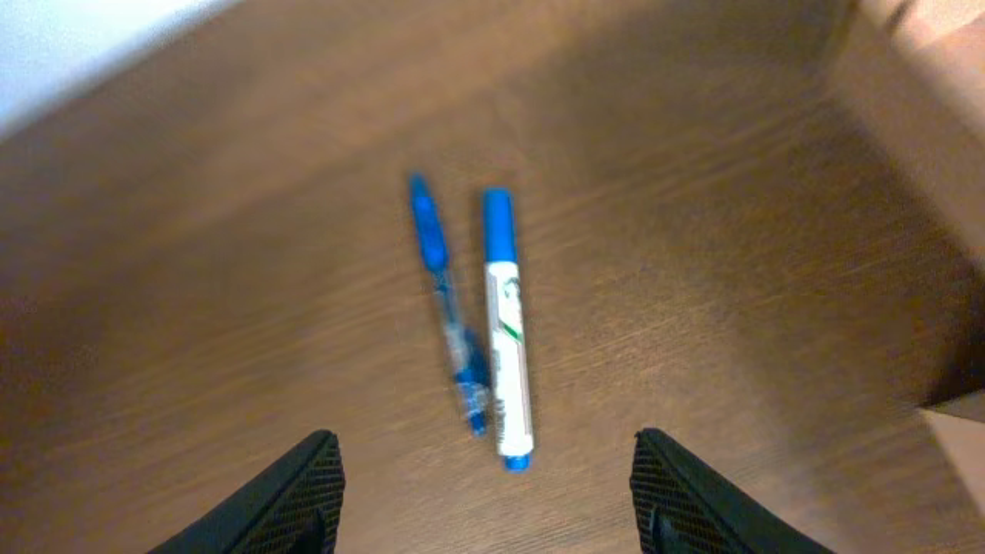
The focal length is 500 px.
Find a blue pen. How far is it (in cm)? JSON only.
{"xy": [470, 368], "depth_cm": 25.4}
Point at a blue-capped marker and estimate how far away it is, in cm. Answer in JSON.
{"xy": [511, 391], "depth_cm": 24.2}
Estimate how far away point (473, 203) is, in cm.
27.2
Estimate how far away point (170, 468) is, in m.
0.30
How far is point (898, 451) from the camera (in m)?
0.21
